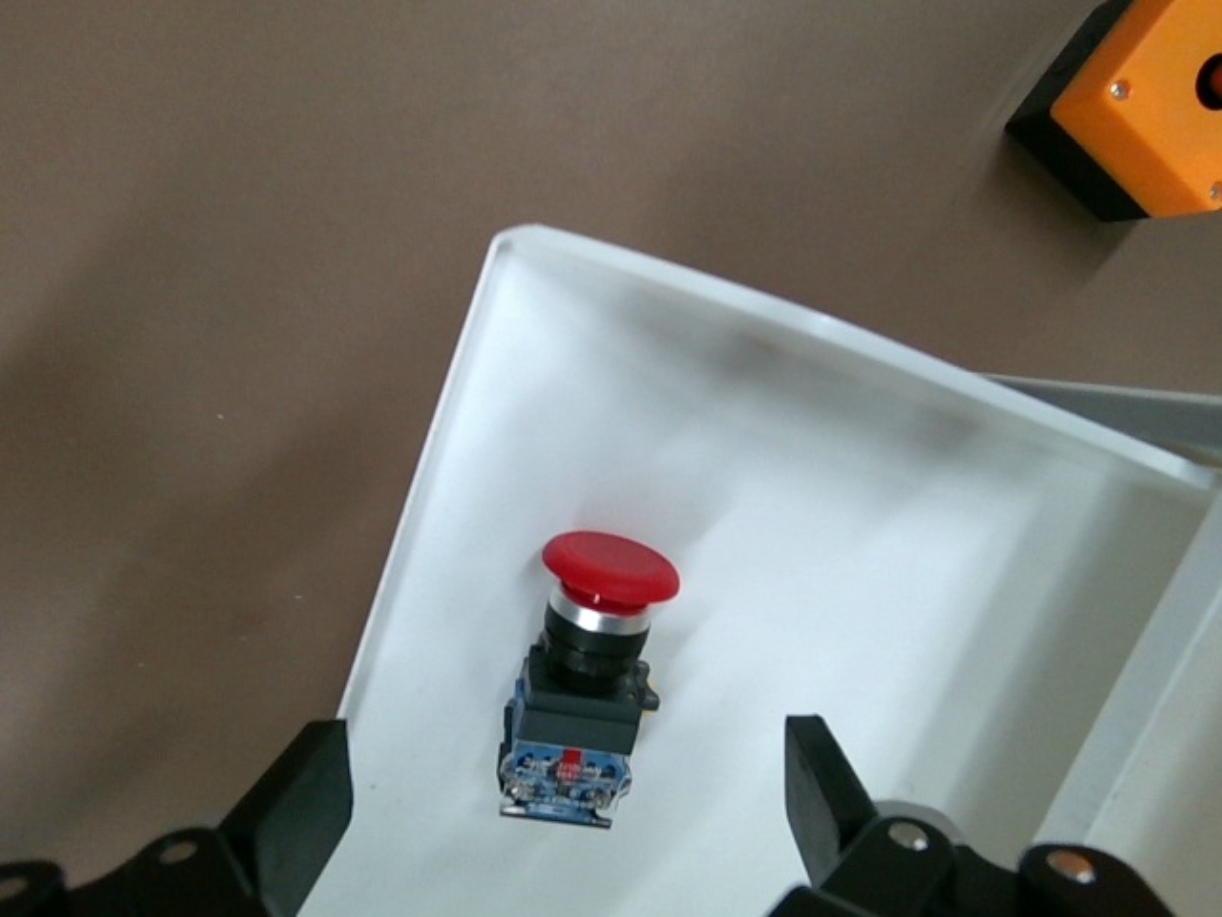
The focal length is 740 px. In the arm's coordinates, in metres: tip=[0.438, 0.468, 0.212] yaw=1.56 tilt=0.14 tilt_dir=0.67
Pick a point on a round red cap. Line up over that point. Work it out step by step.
Round red cap: pixel (613, 574)
Spot straight below the gripper: (561, 643)
Error right in the image ≈ 0.015 m
Error up in the image ≈ 0.019 m
Image right, in the arm's axes = (cos(yaw), sin(yaw)) = (cos(1.56), sin(1.56)) = (0.011, 1.000)
Image up, in the arm's axes = (-sin(yaw), cos(yaw)) = (-1.000, 0.011)
Move = error right × image right + error up × image up = 0.015 × (0.011, 1.000) + 0.019 × (-1.000, 0.011) = (-0.019, 0.015) m
New position = tip + move = (0.438, 0.468) + (-0.019, 0.015) = (0.419, 0.483) m
Length of the move = √((-0.019)² + 0.015²) = 0.024 m
Already lined up (within 0.02 m)? 0.024 ≥ 0.02, so no
